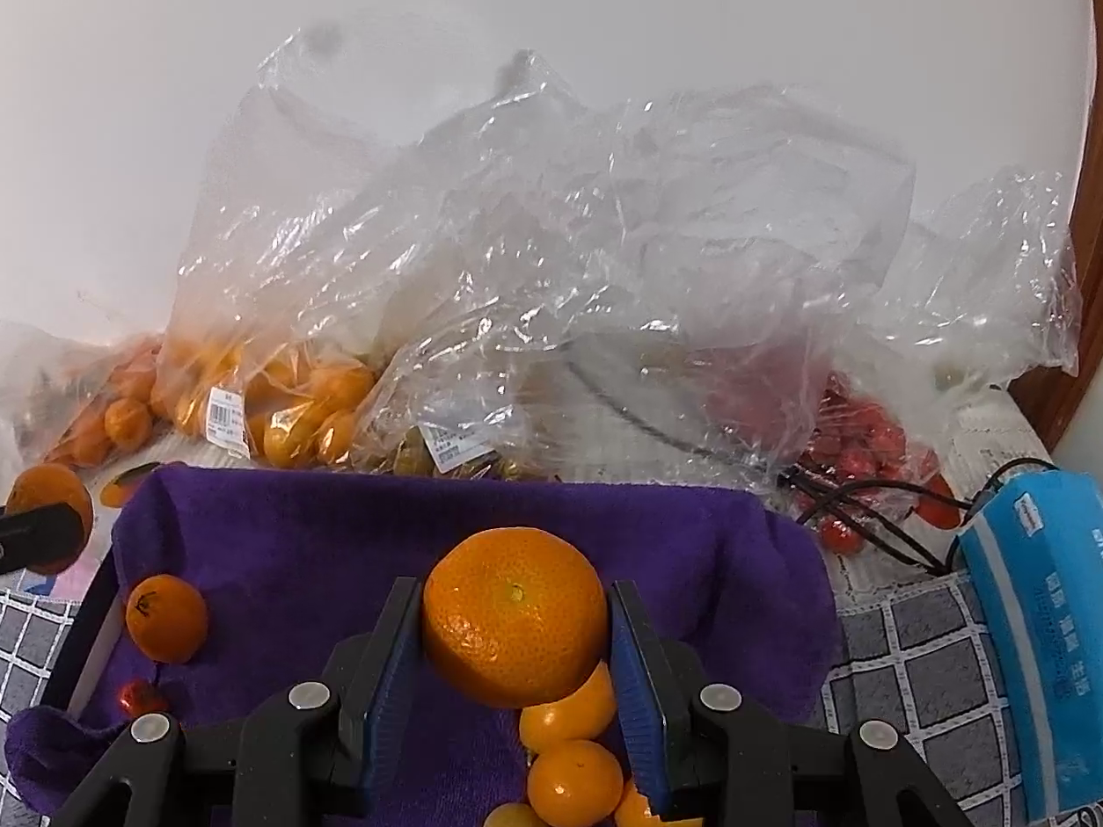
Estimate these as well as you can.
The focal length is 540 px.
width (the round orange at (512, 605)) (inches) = 1.5
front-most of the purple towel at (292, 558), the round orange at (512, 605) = round orange
